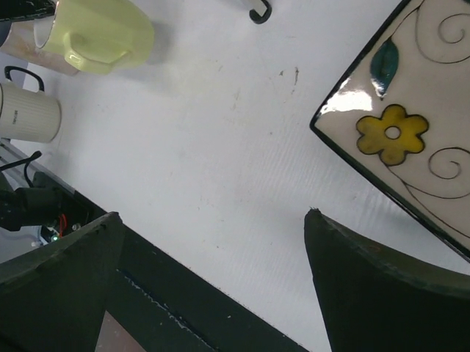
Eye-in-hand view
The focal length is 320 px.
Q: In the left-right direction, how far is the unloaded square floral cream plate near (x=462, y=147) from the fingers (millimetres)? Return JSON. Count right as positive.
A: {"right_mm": 172}
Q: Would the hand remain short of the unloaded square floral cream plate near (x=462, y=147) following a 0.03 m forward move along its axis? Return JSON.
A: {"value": true}
